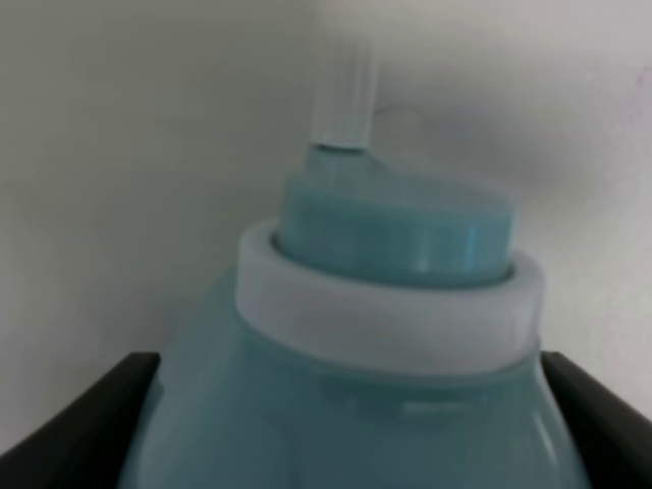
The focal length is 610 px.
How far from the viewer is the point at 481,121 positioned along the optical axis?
0.133 meters

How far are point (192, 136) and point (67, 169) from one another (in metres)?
0.034

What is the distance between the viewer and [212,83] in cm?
14.1

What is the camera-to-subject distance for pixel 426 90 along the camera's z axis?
0.133 meters

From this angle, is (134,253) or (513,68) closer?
(513,68)

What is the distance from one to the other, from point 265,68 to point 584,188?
7.5 cm

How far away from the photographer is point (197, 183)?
0.148 meters

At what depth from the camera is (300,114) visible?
0.139 metres

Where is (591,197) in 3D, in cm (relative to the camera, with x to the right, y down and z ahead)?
(5.8, -1.1, 13.4)

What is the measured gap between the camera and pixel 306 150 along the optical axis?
0.142 meters

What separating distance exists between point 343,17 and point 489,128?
0.039 meters

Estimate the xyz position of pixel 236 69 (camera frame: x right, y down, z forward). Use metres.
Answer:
(-0.020, -0.040, 0.139)

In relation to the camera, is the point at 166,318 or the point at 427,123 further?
the point at 166,318

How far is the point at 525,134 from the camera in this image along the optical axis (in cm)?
13.3

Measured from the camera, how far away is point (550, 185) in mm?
135

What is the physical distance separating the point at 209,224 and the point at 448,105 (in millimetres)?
63

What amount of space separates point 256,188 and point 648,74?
8.7 cm

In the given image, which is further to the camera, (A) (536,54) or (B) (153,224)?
(B) (153,224)

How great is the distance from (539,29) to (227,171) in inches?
2.94

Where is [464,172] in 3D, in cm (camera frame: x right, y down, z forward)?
(3.1, -1.7, 13.7)

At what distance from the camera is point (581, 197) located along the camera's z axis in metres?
0.134
